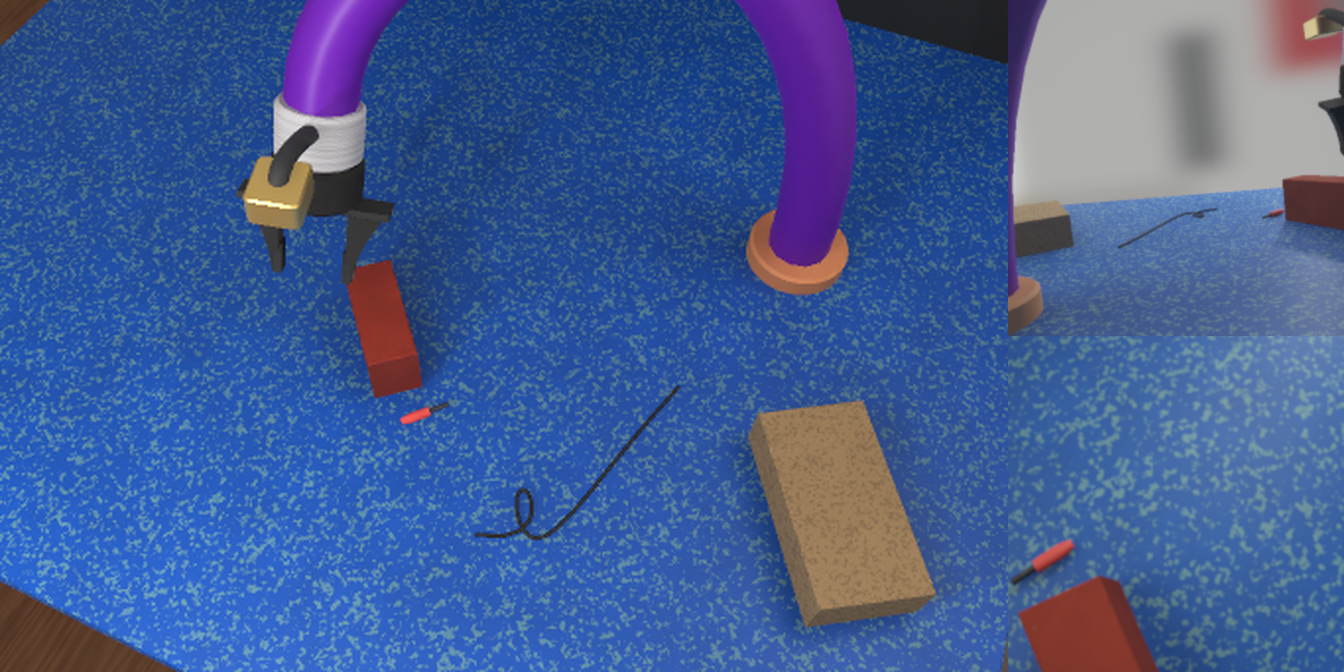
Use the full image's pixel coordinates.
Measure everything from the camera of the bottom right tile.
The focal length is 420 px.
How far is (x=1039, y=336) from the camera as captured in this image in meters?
0.270

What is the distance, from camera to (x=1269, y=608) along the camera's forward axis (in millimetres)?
224

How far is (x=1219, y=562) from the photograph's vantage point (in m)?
0.231

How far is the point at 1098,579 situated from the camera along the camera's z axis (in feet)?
0.578

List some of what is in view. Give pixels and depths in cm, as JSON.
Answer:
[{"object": "plug", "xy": [1045, 560], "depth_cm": 22.6}]
